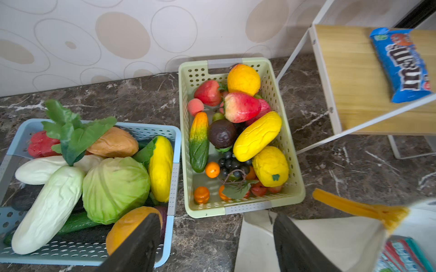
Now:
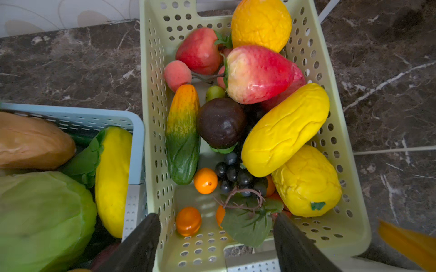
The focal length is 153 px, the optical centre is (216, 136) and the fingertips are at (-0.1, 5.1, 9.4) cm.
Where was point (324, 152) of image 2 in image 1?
[283, 150]
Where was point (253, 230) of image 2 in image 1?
[240, 192]
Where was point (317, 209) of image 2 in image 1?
[276, 180]
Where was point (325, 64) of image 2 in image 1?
[279, 101]
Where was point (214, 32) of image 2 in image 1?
[217, 82]
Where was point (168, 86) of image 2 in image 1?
[189, 113]
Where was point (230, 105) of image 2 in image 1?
[226, 123]
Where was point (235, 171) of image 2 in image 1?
[230, 161]
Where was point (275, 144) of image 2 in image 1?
[250, 142]
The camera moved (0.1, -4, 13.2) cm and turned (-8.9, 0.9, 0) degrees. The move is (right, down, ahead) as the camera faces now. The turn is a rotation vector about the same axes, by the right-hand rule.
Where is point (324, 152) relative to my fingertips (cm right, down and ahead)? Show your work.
In image 1: (283, 150)
Lens distortion: small
With the camera's turn undone = (283, 150) rotated by (8.9, -0.9, 0) degrees = (280, 126)
Shift in x = 280 - 324 = -44 px
Pixels from centre = 280 - 216 = 64 px
Depth = (focal length · move right - pixels from centre · move ahead) / shift = (153 · 0.1 - 64 · 13.2) / (-44) = (15.3 - 844.8) / (-44) = -829.5 / (-44) = 18.9 cm
Right of the camera ≈ 13.5 cm
Down from the camera ≈ 1.9 cm
From the fingertips = (right, down, depth) - fingertips = (13.5, 1.9, 18.9) - (-0.1, 5.1, 9.4) = (13.6, -3.2, 9.5) cm
Would the fingertips close on that exact spot? no
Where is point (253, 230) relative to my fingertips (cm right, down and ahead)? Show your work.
In image 1: (240, 192)
Lens distortion: small
With the camera's turn undone = (240, 192) rotated by (8.9, -0.9, 0) degrees = (237, 166)
Shift in y = 166 - 230 = -64 px
Pixels from centre = 166 - 136 = 30 px
Depth = (focal length · move down - pixels from centre · move ahead) / shift = (153 · (-4) - 30 · 13.2) / (-64) = (-612 - 396) / (-64) = -1008 / (-64) = 15.8 cm
Right of the camera ≈ 3.9 cm
Down from the camera ≈ 9.1 cm
From the fingertips = (right, down, depth) - fingertips = (3.9, 9.1, 15.8) - (-0.1, 5.1, 9.4) = (4.0, 4.0, 6.4) cm
Would the fingertips close on that exact spot? no
